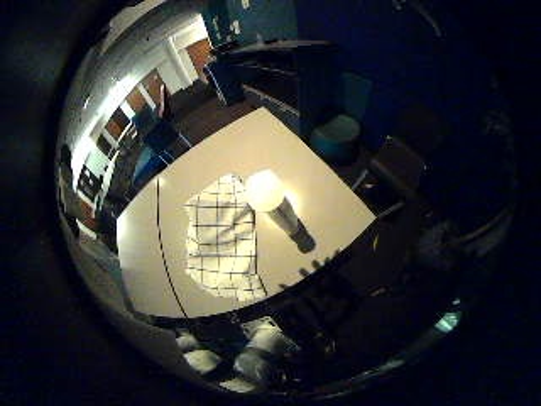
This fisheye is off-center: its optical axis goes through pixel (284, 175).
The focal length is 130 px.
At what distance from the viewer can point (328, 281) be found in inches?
33.07

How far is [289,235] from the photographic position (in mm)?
368

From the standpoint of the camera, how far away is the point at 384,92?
81.1 centimetres

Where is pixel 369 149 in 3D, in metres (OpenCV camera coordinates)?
(0.996, -0.254, 1.359)

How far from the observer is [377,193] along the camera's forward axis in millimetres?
1142

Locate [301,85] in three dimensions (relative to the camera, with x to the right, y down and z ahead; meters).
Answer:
(0.129, -0.718, 0.949)

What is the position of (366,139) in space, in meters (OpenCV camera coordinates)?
(0.925, -0.364, 1.317)

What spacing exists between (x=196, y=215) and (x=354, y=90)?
1.53 meters

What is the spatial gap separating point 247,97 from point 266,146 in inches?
80.01

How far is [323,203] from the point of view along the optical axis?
0.40 m

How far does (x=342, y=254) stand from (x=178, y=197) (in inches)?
49.86

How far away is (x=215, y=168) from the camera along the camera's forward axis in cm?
55.6

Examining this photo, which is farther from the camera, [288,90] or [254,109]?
[254,109]

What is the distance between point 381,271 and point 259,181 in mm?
1412

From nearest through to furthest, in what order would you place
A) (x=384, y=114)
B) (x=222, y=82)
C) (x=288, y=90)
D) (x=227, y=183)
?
(x=227, y=183)
(x=384, y=114)
(x=288, y=90)
(x=222, y=82)

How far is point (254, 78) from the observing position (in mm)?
1957

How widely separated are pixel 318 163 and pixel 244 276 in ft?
1.49

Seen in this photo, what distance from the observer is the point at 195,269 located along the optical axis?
282mm

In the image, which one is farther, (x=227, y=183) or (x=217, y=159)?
(x=217, y=159)

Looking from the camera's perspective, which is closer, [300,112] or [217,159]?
[217,159]

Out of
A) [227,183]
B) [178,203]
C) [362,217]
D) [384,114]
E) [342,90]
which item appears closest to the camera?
[362,217]

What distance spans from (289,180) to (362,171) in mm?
1110

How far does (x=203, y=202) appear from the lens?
1.053 feet
